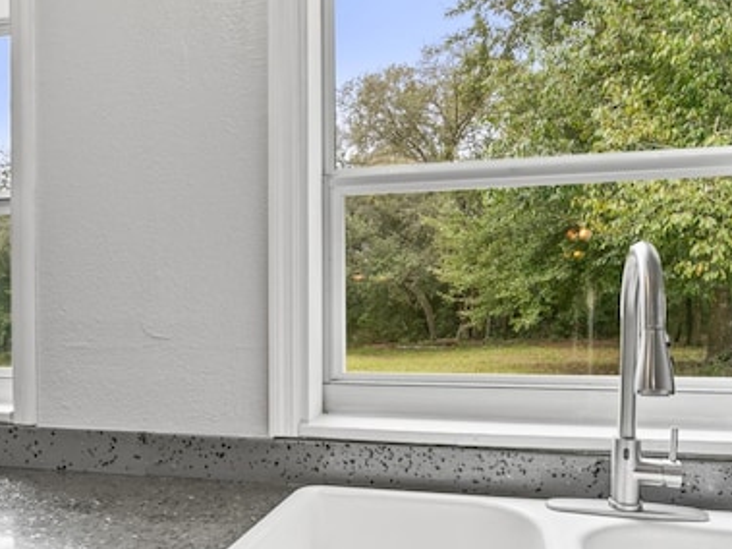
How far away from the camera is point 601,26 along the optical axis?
1379 millimetres

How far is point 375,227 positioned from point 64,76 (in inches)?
30.6

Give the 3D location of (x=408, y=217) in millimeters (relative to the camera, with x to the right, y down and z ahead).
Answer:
(95, -127, 1437)

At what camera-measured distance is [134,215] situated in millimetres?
1368

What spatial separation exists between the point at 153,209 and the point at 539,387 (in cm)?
92

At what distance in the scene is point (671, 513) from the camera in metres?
1.01

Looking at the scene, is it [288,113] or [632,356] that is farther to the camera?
[288,113]

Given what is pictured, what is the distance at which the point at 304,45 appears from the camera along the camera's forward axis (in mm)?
1321

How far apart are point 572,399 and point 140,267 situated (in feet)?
3.18

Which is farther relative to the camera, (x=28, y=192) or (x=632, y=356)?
(x=28, y=192)

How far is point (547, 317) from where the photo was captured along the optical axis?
4.46 feet

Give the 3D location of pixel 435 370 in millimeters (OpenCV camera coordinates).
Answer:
(154, 217, 1388)

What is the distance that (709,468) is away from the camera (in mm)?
1099

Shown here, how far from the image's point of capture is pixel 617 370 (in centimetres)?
131

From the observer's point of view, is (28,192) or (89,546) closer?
(89,546)

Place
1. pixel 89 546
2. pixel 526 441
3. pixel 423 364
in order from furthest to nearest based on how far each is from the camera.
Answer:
pixel 423 364, pixel 526 441, pixel 89 546

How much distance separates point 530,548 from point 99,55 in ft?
4.38

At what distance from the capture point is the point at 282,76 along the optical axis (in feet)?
4.28

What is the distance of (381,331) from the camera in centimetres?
143

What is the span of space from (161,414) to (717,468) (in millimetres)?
1088

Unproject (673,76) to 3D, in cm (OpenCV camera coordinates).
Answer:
(63, -41, 134)

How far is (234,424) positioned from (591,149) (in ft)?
3.14

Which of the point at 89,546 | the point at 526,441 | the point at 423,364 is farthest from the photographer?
the point at 423,364
